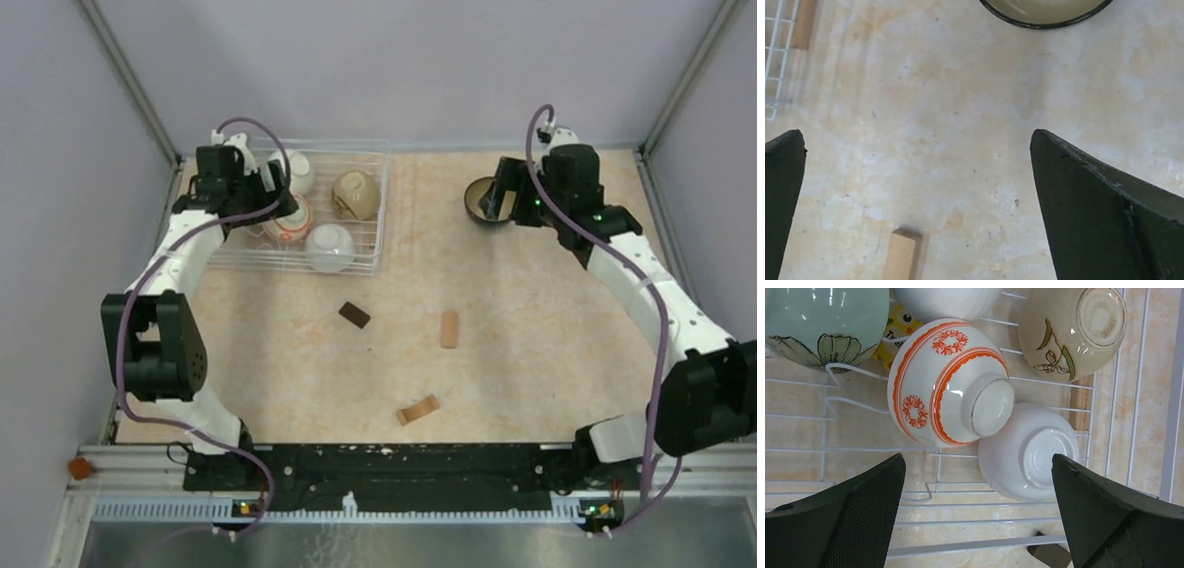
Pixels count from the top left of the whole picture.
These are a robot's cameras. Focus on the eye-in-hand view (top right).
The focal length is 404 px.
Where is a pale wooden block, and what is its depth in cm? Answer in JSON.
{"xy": [899, 267], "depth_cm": 35.8}
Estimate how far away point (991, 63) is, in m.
0.363
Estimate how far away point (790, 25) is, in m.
0.414
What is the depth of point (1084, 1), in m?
0.325
